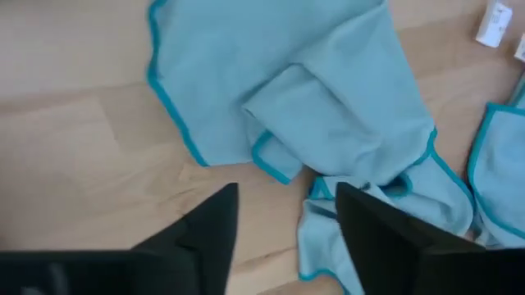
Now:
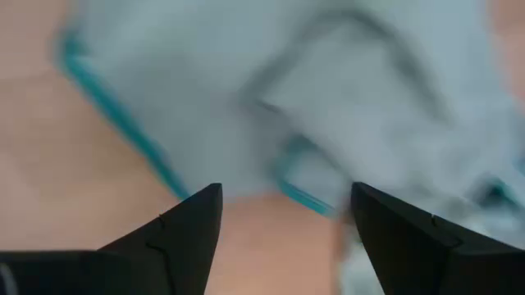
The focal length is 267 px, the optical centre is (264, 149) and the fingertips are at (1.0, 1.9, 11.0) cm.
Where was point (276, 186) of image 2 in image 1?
[251, 158]
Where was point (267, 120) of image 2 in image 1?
[248, 118]
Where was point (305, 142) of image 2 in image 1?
[272, 135]
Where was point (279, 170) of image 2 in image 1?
[253, 149]
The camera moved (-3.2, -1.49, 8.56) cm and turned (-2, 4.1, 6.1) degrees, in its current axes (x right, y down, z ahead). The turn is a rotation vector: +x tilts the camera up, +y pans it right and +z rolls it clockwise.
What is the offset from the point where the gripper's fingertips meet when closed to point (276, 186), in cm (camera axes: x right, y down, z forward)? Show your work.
Match in image 1: (251, 158)
Lens distortion: small
With the camera's turn undone = (251, 158) rotated by (2, -4.1, -6.1) degrees = (232, 151)
Parallax in x = 232 - 276 = -44 px
Pixels from centre = 232 - 264 = -32 px
Depth = (focal length · move right - pixels from centre · move ahead) / parallax = (267 · (-3.2) - (-32) · 8.56) / (-44) = (-854.4 - (-273.92)) / (-44) = -580.48 / (-44) = 13.2 cm
Right of the camera = (x - centre x) · depth / focal length = (276 - 264) · 13.2 / 267 = 0.6 cm
Down from the camera = (y - centre y) · depth / focal length = (186 - 149) · 13.2 / 267 = 1.8 cm
From the fingertips = (right, down, depth) - fingertips = (0.6, 1.8, 13.2) - (1.0, 1.9, 11.0) = (-0.4, -0.1, 2.2) cm
Between the fingers? no
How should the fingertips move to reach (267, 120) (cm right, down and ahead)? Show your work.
Match in image 1: (248, 118)
Lens distortion: small
With the camera's turn undone = (248, 118) rotated by (2, -4.1, -6.1) degrees = (225, 111)
Parallax in x = 225 - 267 = -42 px
Pixels from centre = 225 - 264 = -39 px
Depth = (focal length · move right - pixels from centre · move ahead) / parallax = (267 · (-3.2) - (-39) · 8.56) / (-42) = (-854.4 - (-333.84)) / (-42) = -520.56 / (-42) = 12.4 cm
Right of the camera = (x - centre x) · depth / focal length = (267 - 264) · 12.4 / 267 = 0.1 cm
Down from the camera = (y - centre y) · depth / focal length = (120 - 149) · 12.4 / 267 = -1.3 cm
From the fingertips = (right, down, depth) - fingertips = (0.1, -1.3, 12.4) - (1.0, 1.9, 11.0) = (-0.9, -3.2, 1.4) cm
Between the fingers? no
